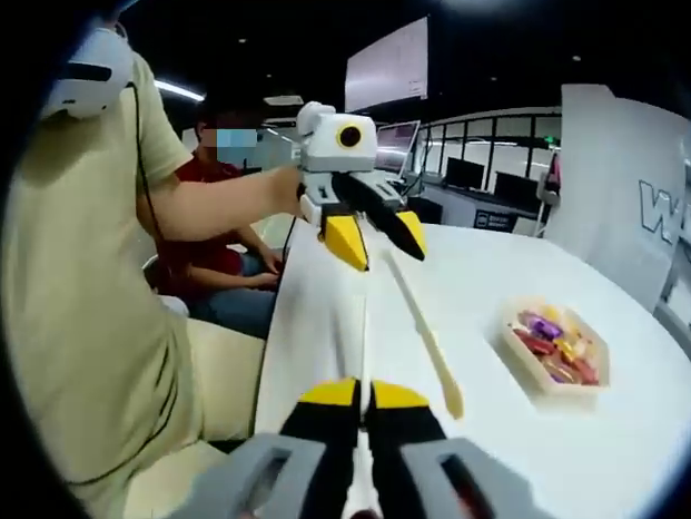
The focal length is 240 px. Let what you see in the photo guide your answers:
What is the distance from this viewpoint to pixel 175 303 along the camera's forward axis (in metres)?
0.51

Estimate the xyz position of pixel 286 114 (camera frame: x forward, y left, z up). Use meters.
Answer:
(4.505, 1.393, 3.340)

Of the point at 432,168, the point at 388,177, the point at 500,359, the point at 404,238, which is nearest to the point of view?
the point at 404,238

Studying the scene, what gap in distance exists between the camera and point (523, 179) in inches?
91.07

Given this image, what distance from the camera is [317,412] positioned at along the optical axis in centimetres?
7.3

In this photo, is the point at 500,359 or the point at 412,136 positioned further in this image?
the point at 412,136

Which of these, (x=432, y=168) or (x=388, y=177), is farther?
(x=432, y=168)

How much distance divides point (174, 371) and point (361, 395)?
0.26 metres

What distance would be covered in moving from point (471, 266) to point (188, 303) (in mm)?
760

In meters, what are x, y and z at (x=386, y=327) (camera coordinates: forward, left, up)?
(0.281, -0.051, -0.086)

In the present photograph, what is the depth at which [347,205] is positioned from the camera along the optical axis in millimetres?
190

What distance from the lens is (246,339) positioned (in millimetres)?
379

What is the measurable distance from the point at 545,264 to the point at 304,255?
27.98 inches

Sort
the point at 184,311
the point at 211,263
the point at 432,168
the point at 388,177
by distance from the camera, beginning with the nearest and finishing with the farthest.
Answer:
the point at 184,311, the point at 211,263, the point at 388,177, the point at 432,168

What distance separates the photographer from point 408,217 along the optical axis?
7.58 inches

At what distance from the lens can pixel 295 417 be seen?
0.07 meters

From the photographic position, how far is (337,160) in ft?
0.73

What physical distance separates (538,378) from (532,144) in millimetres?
4062

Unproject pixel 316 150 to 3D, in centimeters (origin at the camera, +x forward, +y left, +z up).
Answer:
(20.9, 2.9, 10.6)

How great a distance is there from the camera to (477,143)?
141.44 inches

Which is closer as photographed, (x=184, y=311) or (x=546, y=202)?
(x=184, y=311)

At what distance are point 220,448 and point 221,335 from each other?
19.4cm

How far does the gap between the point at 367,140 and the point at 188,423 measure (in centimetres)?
39.5
